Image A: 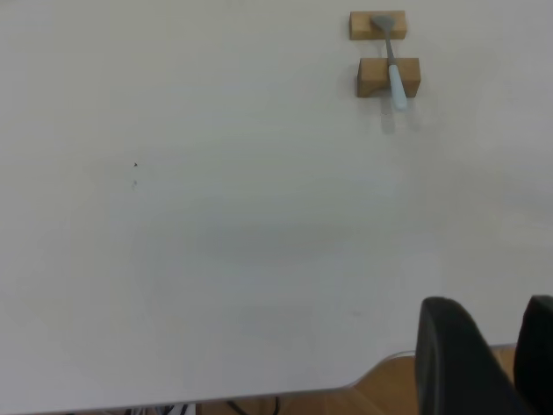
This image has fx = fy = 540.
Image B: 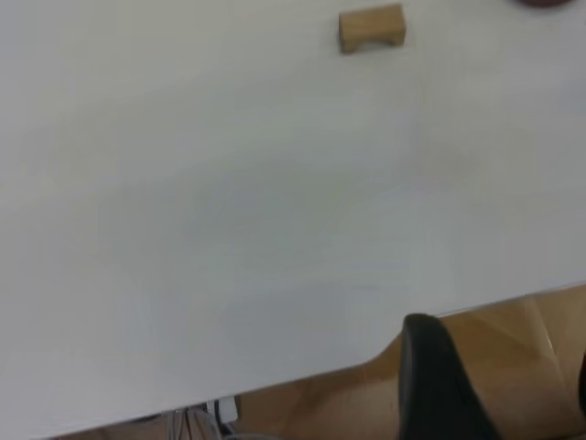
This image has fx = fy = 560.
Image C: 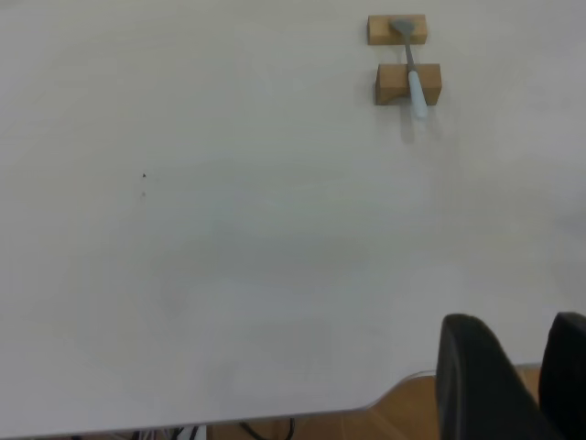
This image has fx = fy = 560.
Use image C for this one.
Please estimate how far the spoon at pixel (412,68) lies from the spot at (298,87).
It comes to 12.0 cm.
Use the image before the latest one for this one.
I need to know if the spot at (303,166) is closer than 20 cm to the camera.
no
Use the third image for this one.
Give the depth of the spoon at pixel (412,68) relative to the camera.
The depth is 57.1 cm.
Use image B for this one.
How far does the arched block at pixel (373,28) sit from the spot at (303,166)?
Around 15.2 cm, point to point.
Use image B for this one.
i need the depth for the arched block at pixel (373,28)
Roughly 55.2 cm.
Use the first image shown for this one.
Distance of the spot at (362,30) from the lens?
Somewhere near 61.8 cm.
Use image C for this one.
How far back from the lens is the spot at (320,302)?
It's about 49.4 cm away.
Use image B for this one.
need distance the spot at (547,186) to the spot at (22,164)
50.6 cm
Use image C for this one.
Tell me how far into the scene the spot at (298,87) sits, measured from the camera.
Around 60.3 cm.
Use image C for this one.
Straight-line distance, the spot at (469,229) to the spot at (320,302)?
About 15.6 cm, straight-line.
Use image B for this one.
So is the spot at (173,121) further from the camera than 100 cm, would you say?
no
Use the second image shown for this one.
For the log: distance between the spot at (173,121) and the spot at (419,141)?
Roughly 24.5 cm in a straight line.
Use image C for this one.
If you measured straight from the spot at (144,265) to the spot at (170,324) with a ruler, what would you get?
Roughly 6.3 cm.
